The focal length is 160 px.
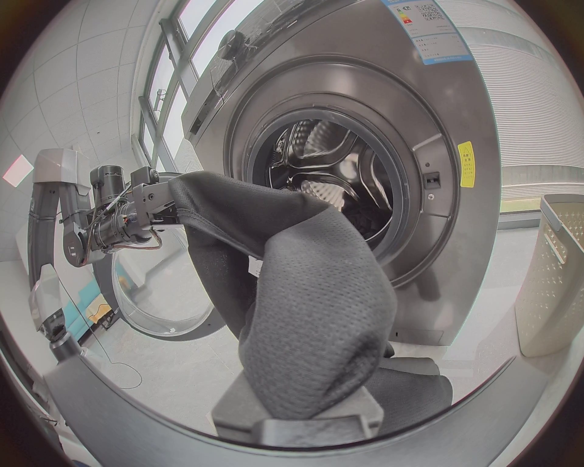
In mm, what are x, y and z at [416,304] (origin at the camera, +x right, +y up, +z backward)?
(255, -146, -254)

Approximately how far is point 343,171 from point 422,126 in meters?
0.358

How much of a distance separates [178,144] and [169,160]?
1.519 ft

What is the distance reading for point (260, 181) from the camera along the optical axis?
35.0cm

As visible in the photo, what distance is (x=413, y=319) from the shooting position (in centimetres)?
27.7

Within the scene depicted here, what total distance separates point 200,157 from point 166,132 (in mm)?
2304

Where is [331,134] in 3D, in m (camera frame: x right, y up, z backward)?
(0.125, 0.309, -0.441)

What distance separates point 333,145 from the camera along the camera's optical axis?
1.481ft

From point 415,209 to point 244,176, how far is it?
326mm

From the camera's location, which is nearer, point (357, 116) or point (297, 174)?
point (357, 116)

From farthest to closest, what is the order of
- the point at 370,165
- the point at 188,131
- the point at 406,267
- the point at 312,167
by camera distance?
1. the point at 312,167
2. the point at 370,165
3. the point at 188,131
4. the point at 406,267

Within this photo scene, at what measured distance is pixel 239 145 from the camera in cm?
29.2

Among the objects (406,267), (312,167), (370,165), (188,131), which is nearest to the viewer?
(406,267)

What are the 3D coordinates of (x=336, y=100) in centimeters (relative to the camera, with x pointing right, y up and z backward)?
(5.9, 17.2, -16.5)

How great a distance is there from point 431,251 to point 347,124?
0.728ft

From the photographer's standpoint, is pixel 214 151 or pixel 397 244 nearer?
pixel 397 244

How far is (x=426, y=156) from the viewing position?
0.144m

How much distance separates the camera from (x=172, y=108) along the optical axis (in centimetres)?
129.3

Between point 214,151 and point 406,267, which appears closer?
point 406,267

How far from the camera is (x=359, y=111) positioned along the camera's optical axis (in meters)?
0.160

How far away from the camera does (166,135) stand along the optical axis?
1.668 meters

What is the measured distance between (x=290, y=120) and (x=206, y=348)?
938 millimetres

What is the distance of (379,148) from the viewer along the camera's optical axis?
0.172 m
